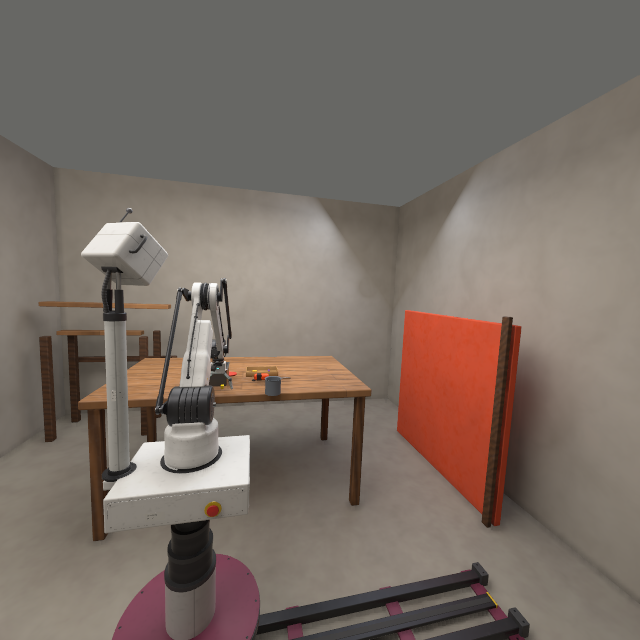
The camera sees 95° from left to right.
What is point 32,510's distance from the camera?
1.78 metres

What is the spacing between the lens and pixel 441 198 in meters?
2.86

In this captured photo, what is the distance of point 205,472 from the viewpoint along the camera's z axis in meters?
0.91

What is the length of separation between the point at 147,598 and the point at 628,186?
275.4cm

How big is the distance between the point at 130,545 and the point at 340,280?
294.4 centimetres

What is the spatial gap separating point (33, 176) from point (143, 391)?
2.46 m

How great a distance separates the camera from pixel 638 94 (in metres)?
1.40

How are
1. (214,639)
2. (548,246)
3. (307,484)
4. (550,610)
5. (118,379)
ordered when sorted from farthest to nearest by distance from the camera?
(307,484) > (548,246) > (550,610) > (214,639) > (118,379)

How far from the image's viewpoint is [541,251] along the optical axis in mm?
1860

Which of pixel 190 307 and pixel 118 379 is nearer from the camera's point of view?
pixel 118 379

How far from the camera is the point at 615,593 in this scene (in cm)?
141.3

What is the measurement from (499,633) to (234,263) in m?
3.33

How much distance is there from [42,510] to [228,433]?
1.31 m

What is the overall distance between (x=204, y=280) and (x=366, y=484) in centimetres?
257.2

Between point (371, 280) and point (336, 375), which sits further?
point (371, 280)

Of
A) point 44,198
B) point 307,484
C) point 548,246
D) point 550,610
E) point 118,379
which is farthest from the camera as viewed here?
point 44,198

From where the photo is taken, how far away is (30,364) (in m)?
2.58

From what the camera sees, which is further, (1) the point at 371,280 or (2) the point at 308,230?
(1) the point at 371,280

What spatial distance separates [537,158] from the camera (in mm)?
1897

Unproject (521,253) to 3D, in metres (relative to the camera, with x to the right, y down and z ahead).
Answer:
(1.385, -0.457, 1.998)

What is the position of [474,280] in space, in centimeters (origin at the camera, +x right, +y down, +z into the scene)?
(128.4, -32.8, 241.7)

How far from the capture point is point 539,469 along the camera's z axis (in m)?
1.85

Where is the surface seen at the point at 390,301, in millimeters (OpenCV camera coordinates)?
(917, -241, 3783)
